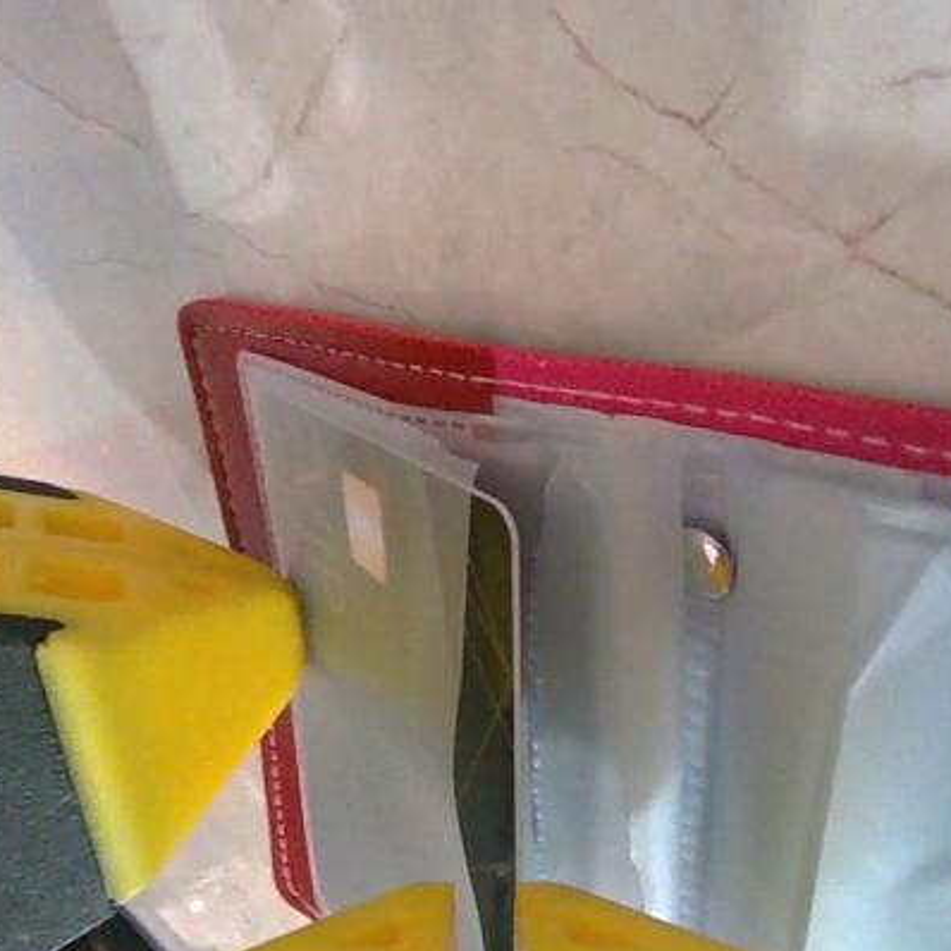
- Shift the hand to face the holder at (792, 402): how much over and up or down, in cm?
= right: 2.3; up: 5.3
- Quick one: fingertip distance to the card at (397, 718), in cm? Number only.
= 3.2
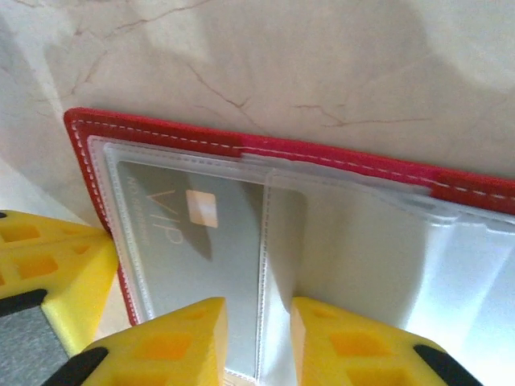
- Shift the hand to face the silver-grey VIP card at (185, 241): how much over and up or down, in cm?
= left: 2.3; up: 1.5
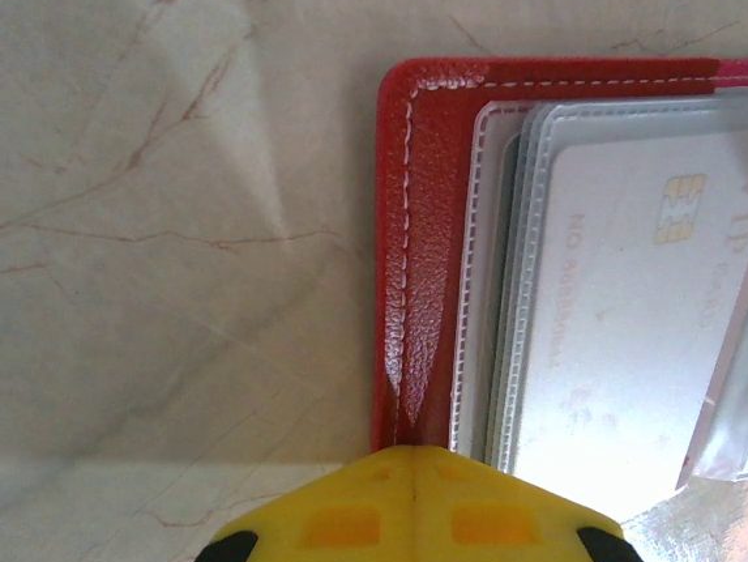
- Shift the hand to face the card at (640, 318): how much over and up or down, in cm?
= right: 4.0; up: 2.7
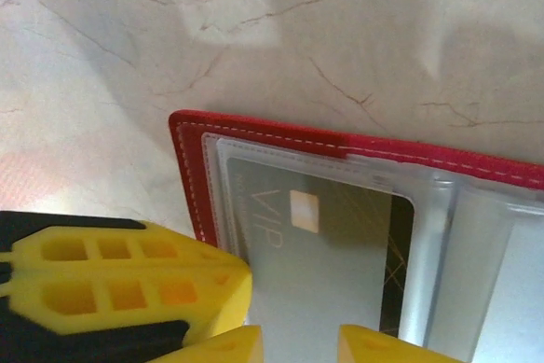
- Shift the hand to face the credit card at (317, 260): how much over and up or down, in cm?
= right: 0.5; up: 1.5
